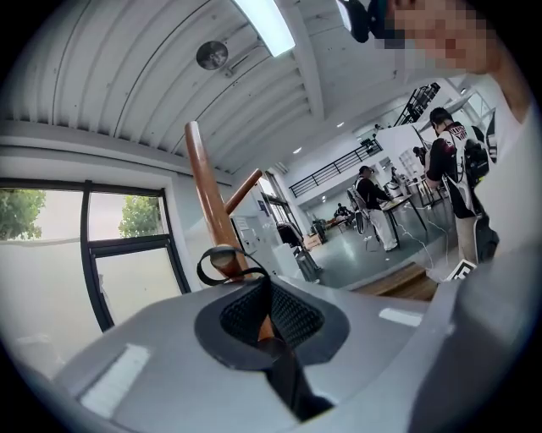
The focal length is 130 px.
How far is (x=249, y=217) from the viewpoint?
164.9 cm

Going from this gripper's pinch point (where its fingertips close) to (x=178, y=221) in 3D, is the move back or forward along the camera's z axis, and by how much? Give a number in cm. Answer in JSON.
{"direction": "forward", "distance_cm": 114.2}

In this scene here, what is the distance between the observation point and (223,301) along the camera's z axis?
0.067 meters

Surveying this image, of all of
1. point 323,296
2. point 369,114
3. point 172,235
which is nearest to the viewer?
point 323,296

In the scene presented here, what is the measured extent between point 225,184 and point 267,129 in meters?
1.251

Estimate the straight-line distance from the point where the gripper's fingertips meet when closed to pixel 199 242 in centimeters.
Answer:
116.7

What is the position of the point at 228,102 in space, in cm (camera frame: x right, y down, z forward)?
(-44.9, -123.7, 111.0)

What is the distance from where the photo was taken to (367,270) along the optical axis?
1812mm

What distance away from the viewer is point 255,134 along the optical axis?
177.7 cm

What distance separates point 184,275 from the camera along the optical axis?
121.5 cm

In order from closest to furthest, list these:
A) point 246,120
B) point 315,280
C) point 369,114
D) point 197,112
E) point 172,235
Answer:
point 197,112 → point 172,235 → point 246,120 → point 315,280 → point 369,114

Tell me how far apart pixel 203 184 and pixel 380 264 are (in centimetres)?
271.8

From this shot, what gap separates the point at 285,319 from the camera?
70 millimetres

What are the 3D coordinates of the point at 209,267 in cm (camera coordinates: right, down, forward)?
(-51.7, 46.5, 101.2)

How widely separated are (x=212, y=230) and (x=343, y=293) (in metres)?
0.157

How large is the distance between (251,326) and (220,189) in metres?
2.367

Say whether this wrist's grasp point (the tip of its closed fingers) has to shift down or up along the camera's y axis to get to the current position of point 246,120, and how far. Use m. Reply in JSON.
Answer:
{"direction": "up", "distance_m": 1.299}

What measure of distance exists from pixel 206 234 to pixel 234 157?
1.572 meters

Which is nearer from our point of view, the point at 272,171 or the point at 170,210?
the point at 170,210

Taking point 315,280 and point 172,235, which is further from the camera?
point 315,280

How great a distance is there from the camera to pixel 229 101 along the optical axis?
3.583 ft

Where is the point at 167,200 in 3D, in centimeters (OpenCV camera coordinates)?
(-131.0, -18.8, 139.3)

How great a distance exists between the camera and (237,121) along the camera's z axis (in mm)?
1413

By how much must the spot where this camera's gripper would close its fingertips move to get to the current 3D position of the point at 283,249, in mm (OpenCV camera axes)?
(225, 526, 1929)

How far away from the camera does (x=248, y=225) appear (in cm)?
153.9

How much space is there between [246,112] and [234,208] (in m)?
1.731

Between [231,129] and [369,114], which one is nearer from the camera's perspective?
[231,129]
